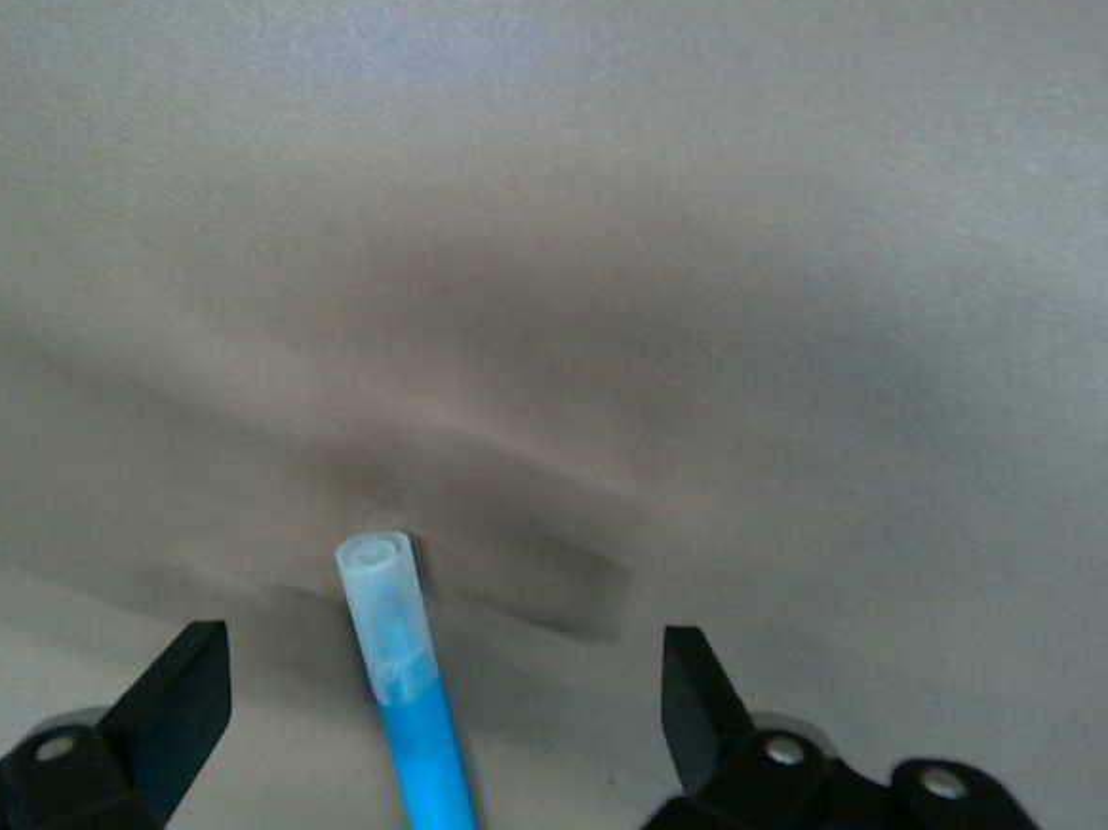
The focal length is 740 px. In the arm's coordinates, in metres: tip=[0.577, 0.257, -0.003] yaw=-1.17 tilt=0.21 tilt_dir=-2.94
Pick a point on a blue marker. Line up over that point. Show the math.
Blue marker: pixel (402, 680)
Where the gripper would land: (455, 636)
Offset right in the picture ≈ -0.012 m
Offset up in the picture ≈ -0.005 m
Picture right, in the arm's axes = (cos(yaw), sin(yaw)) = (cos(-1.17), sin(-1.17)) = (0.390, -0.921)
Picture up, in the arm's axes = (-sin(yaw), cos(yaw)) = (0.921, 0.390)
Move = offset right · picture right + offset up · picture up = -0.012 · (0.390, -0.921) + (-0.005) · (0.921, 0.390) = (-0.009, 0.009) m
Target = tip + move = (0.577, 0.257) + (-0.009, 0.009) = (0.568, 0.266) m
Length of the move = √((-0.009)² + 0.009²) = 0.013 m
Lined up already (within 0.02 m)? 0.013 < 0.02, so yes
